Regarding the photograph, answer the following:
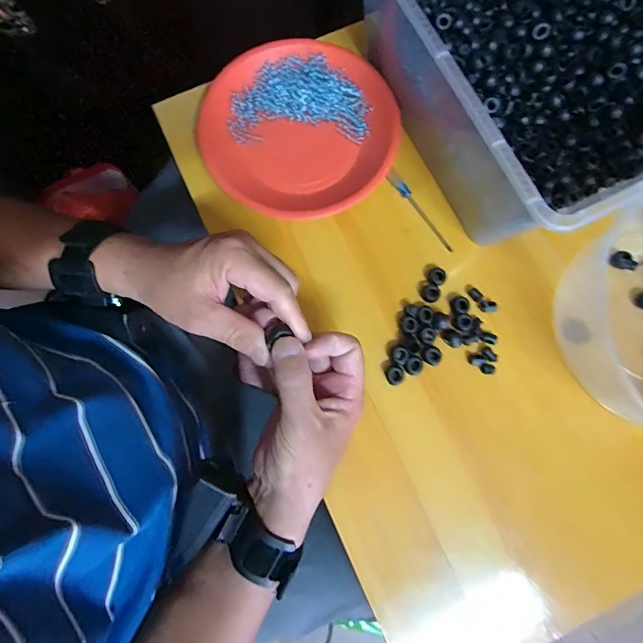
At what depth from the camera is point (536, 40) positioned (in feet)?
1.257

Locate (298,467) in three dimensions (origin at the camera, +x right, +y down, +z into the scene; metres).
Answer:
(-0.017, 0.094, 0.294)

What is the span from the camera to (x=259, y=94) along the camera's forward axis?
0.414 m

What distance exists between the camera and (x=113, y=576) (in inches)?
11.70

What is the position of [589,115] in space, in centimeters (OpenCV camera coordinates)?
(26.0, -20.3, 40.3)

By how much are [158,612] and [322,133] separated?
437 mm

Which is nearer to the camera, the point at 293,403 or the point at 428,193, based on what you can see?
the point at 293,403

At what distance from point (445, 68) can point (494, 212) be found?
0.153m

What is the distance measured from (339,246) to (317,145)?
111 mm

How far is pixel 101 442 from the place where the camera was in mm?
293

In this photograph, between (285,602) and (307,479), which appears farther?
(285,602)

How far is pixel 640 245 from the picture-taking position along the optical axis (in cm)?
42.3

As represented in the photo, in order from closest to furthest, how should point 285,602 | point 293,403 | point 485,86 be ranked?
1. point 293,403
2. point 485,86
3. point 285,602

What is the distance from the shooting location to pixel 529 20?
395 millimetres

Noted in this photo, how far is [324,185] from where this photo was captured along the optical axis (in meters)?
0.421

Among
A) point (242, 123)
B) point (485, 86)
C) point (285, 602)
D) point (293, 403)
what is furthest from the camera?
point (285, 602)

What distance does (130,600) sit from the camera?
0.314m

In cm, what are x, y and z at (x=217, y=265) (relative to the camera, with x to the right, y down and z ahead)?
(-7.2, -4.0, 28.4)

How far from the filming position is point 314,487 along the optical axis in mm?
301

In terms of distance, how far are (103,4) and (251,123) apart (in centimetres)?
25.4

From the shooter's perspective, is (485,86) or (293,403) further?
(485,86)

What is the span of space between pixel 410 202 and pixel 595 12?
0.824 ft

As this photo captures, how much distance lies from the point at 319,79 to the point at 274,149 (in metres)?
0.086
